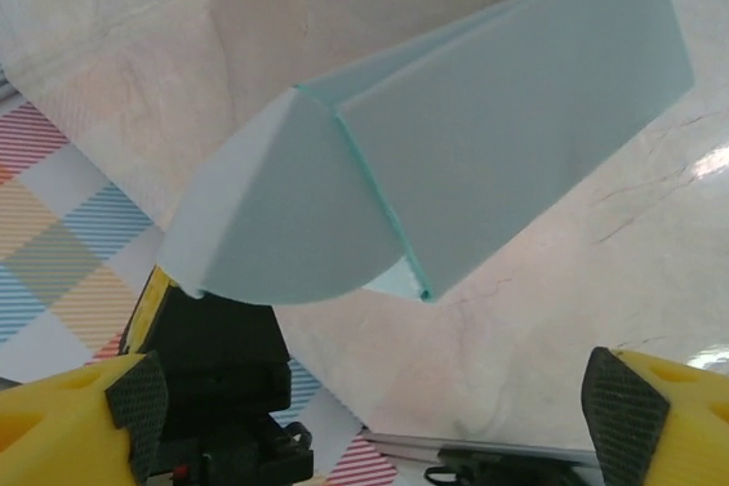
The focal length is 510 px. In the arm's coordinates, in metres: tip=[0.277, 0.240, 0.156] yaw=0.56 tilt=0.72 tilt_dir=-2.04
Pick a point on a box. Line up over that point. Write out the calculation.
Box: at (512, 146)
Where the gripper would land: (625, 41)
Offset right in the picture ≈ -0.001 m
Offset up in the picture ≈ 0.022 m (measured in the arm's xy plane; from this camera angle, the point appears below the landing spot)
Picture right, in the arm's axes = (cos(yaw), sin(yaw)) = (cos(0.56), sin(0.56)) = (0.847, 0.531)
Picture up, in the arm's axes = (-sin(yaw), cos(yaw)) = (-0.531, 0.847)
Move = offset right · picture right + offset up · picture up = -0.001 · (0.847, 0.531) + 0.022 · (-0.531, 0.847) = (-0.013, 0.018) m
New position = tip + move = (0.277, 0.240) + (-0.013, 0.018) = (0.264, 0.258) m
Distance to move = √((-0.013)² + 0.018²) = 0.022 m
Lined up to begin with (within 0.02 m)? 0.022 ≥ 0.02, so no
